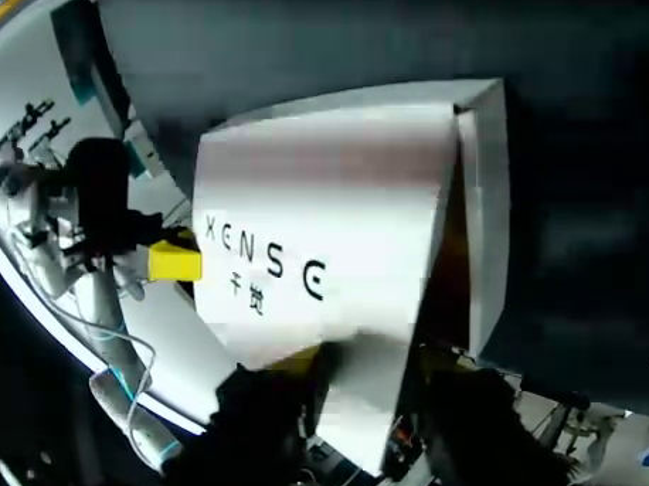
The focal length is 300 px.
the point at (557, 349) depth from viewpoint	14.7 cm.
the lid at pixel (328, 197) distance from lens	10.5 cm.
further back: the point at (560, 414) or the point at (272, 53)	The point at (560, 414).
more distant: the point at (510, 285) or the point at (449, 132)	The point at (510, 285).
